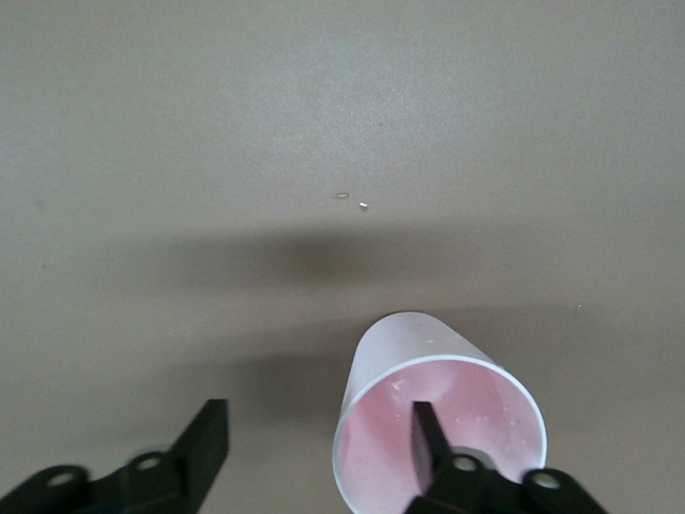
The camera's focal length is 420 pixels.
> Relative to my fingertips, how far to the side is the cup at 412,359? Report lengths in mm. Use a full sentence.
The lateral move that lines the hand up with the cup at 412,359 is 32 mm right.
